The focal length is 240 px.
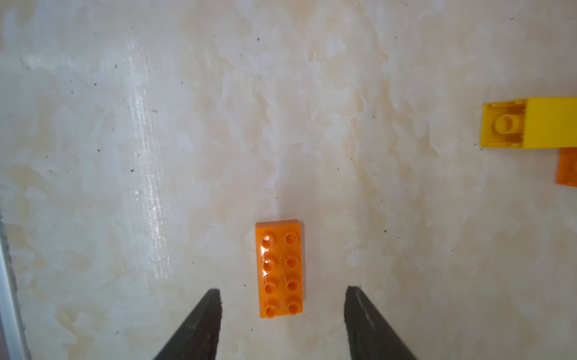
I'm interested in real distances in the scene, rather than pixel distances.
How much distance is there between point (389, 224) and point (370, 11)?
145mm

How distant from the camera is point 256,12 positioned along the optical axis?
0.147 m

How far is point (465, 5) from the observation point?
0.170m

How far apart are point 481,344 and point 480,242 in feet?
0.305

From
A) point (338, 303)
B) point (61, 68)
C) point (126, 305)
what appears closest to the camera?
point (61, 68)

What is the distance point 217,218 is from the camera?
165 millimetres

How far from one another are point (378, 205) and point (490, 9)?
0.521ft

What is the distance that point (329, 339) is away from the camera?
0.197 m

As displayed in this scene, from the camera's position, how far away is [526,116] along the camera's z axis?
0.524 feet

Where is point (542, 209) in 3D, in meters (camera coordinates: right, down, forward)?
(0.219, 0.024, 0.212)

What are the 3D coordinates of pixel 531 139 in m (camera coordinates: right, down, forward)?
(0.163, -0.025, 0.162)

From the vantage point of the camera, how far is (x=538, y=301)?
228 mm

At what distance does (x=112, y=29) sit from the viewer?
0.135 metres

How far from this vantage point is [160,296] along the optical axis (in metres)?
0.168

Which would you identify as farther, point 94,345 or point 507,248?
point 507,248

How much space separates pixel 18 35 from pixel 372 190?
9.56 inches

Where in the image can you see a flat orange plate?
[279,268]

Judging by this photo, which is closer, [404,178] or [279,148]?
[279,148]
